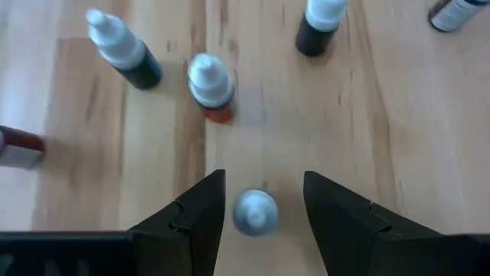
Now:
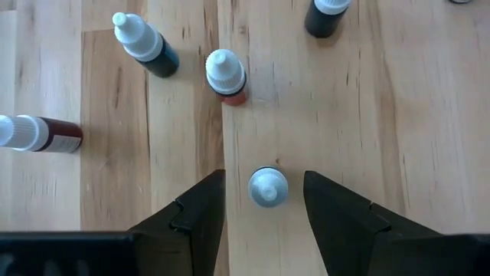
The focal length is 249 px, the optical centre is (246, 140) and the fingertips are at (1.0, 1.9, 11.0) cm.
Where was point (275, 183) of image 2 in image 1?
[264, 207]
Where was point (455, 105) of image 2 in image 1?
[449, 130]
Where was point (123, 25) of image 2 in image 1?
[100, 25]
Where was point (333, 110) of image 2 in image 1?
[324, 131]
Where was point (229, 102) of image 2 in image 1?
[214, 118]
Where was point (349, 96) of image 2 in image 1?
[341, 116]
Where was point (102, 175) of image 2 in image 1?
[63, 194]
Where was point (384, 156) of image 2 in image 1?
[379, 180]
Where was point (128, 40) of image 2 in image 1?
[104, 41]
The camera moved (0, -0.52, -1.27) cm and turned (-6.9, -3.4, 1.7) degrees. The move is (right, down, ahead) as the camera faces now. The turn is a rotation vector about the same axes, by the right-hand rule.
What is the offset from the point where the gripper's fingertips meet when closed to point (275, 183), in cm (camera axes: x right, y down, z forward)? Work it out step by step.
Same point in image 1: (264, 207)
Lens distortion: small
Corrected for the turn = (264, 207) rotated by (6.9, 3.4, -1.7) degrees = (280, 175)
Shift in y = 175 - 183 = -8 px, too small to triangulate
Depth ≈ 10.2 cm
Right of the camera = (x - centre x) × depth / focal length = (275 - 246) × 10.2 / 249 = 1.2 cm
Down from the camera = (y - centre y) × depth / focal length = (183 - 140) × 10.2 / 249 = 1.8 cm
From the fingertips = (right, down, depth) - fingertips = (1.2, 1.8, 10.2) - (1.0, 1.9, 11.0) = (0.2, -0.1, -0.8) cm
Between the fingers? yes
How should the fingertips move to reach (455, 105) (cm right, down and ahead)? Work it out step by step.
Same point in image 1: (449, 130)
Lens distortion: small
Corrected for the turn = (449, 130) rotated by (6.9, 3.4, -1.7) degrees = (477, 92)
Shift in x = 477 - 455 = 22 px
Pixels from centre = 477 - 246 = 231 px
Depth = (focal length × move right - pixels from centre × move ahead) / shift = (249 × 0 - 231 × (-1.27)) / 22 = (0 - (-293.37)) / 22 = 293.37 / 22 = 13.3 cm
Right of the camera = (x - centre x) × depth / focal length = (455 - 246) × 13.3 / 249 = 11.2 cm
Down from the camera = (y - centre y) × depth / focal length = (105 - 140) × 13.3 / 249 = -1.9 cm
From the fingertips = (right, down, depth) - fingertips = (11.2, -1.9, 13.3) - (1.0, 1.9, 11.0) = (10.2, -3.8, 2.3) cm
Between the fingers? no
